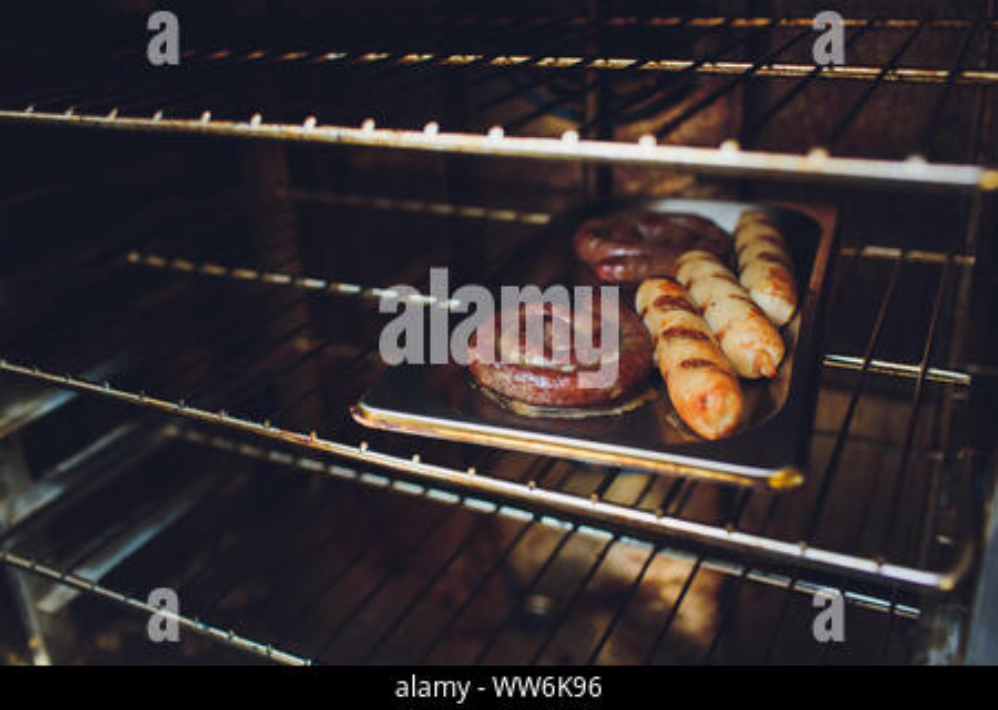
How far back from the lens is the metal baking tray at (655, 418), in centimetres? I'd say 90.6 centimetres.
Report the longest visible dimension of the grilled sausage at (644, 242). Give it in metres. Estimated 0.127 metres.
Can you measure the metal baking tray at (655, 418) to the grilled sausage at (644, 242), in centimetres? ~22.6 centimetres
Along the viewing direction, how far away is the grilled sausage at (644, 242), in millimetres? That's 1087 millimetres.
